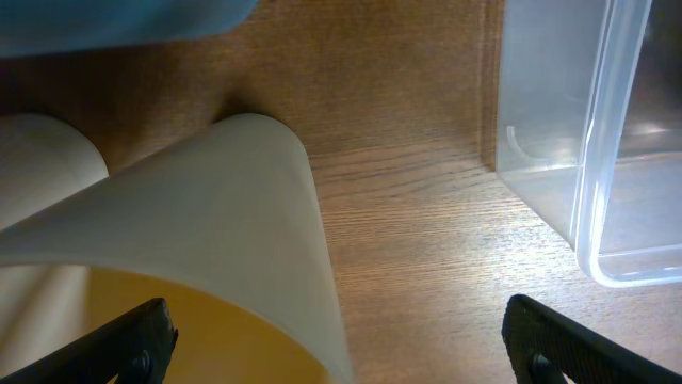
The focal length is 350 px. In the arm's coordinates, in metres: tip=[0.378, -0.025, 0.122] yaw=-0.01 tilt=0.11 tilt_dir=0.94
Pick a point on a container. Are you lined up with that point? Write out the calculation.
Container: at (590, 112)
Going straight down, the gripper lands at: (327, 170)
Error right in the picture ~ 0.092 m
Error up in the picture ~ 0.050 m
Picture right, in the arm's axes = (cos(yaw), sin(yaw)) = (cos(-0.01), sin(-0.01)) = (1.000, -0.010)
Picture up, in the arm's axes = (-sin(yaw), cos(yaw)) = (0.010, 1.000)
Move = error right * picture right + error up * picture up = 0.092 * (1.000, -0.010) + 0.050 * (0.010, 1.000) = (0.092, 0.049) m
Goal = tip + move = (0.378, -0.025) + (0.092, 0.049) = (0.470, 0.024) m
Distance to move = sqrt(0.092**2 + 0.049**2) = 0.104 m
Lined up (within 0.02 m)? 0.104 >= 0.02, so no
